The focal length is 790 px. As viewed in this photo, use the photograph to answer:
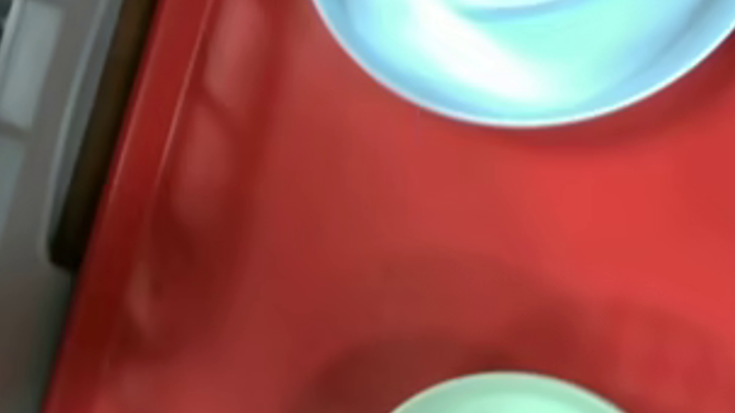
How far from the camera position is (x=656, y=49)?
28.5cm

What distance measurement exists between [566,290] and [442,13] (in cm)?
11.8

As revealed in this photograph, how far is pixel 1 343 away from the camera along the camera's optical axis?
316 mm

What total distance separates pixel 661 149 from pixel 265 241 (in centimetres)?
16.1

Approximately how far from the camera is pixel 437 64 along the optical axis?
308 millimetres

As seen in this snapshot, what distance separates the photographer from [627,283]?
0.291 metres

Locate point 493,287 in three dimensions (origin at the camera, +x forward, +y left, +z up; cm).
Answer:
(30.3, -5.0, -3.2)

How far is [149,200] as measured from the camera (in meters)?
0.343

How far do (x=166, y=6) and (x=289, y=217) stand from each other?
10.4 centimetres

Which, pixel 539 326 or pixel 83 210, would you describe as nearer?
pixel 539 326

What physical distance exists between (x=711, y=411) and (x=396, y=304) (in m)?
0.124

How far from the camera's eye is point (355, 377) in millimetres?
314

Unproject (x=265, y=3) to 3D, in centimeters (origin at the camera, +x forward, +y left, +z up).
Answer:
(34.0, 4.2, 8.6)

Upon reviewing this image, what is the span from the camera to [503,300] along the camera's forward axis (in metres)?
0.302

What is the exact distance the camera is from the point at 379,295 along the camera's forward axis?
31.5cm

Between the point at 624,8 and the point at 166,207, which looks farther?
the point at 166,207

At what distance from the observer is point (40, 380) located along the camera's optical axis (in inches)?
13.43

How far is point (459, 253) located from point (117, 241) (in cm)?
14.5

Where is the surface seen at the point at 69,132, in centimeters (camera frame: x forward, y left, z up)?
(32.1, 11.8, 2.9)

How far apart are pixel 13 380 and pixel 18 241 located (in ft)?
0.197
